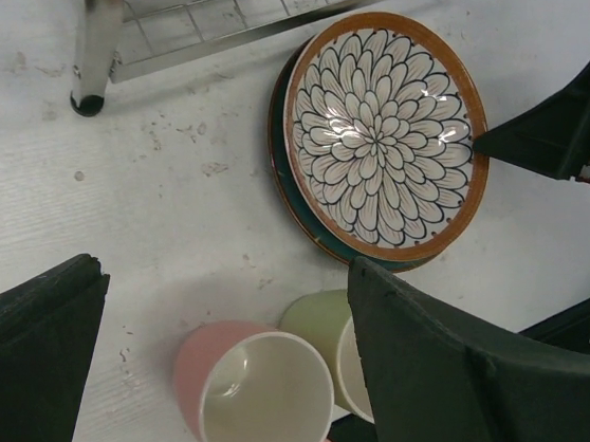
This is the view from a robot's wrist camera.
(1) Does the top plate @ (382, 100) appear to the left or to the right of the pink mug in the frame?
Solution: Right.
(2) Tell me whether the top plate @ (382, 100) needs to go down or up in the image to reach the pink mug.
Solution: Down.
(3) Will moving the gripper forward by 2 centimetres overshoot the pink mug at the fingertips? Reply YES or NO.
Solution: NO.
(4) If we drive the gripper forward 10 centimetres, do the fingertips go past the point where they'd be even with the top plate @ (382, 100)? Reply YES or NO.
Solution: NO.
